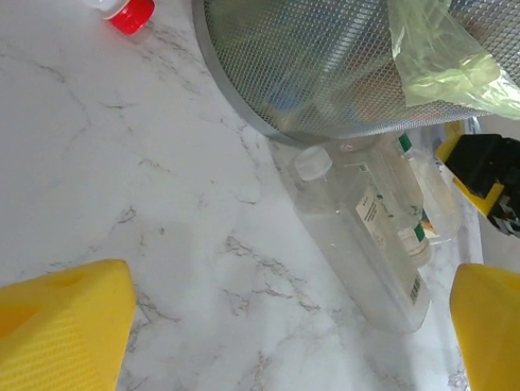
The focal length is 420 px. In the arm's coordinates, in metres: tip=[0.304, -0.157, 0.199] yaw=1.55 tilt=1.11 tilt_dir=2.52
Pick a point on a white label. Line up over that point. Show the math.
White label: at (368, 208)
Spot straight below the gripper: (25, 280)
Offset right in the image ≈ 0.243 m
Offset up in the image ≈ 0.065 m
Image right, in the arm's axes = (cos(yaw), sin(yaw)) = (cos(1.55), sin(1.55)) = (0.021, 1.000)
Image up, in the arm's axes = (-sin(yaw), cos(yaw)) = (-1.000, 0.021)
Move = offset right × image right + offset up × image up = 0.243 × (0.021, 1.000) + 0.065 × (-1.000, 0.021) = (-0.060, 0.244) m
Target = tip + move = (0.304, -0.157) + (-0.060, 0.244) = (0.244, 0.087) m
Length of the move = √((-0.060)² + 0.244²) = 0.251 m
Lined up before the move (within 0.02 m)? 0.251 ≥ 0.02, so no
